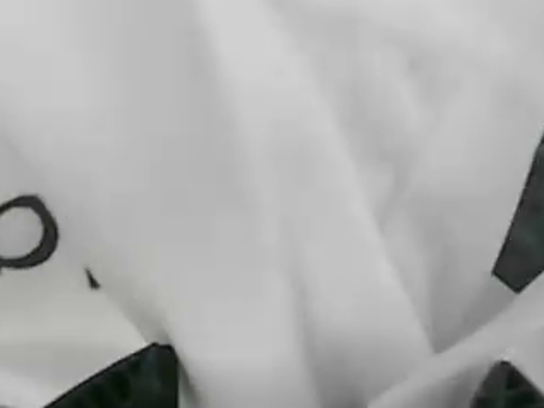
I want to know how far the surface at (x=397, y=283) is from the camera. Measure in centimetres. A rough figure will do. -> 12cm
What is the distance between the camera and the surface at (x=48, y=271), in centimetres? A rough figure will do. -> 13cm
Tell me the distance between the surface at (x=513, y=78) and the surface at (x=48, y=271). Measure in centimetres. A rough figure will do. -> 8cm
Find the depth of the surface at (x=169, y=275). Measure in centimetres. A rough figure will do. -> 12cm
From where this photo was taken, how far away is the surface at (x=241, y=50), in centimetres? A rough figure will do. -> 11cm
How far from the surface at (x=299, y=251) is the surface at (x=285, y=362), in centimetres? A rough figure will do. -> 2cm
